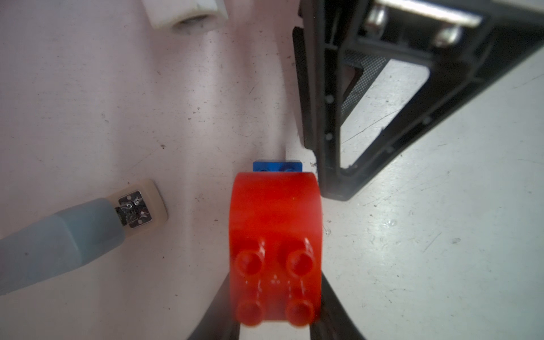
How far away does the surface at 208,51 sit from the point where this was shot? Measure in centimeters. The depth is 15.2 cm.
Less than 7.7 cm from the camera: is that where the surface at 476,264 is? nope
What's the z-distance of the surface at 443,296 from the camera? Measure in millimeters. That's 157 mm.
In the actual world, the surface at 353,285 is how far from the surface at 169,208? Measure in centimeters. I get 17.2 cm.
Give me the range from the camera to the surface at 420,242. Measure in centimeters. Maybe 15.4 cm.
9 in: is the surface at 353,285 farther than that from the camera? nope
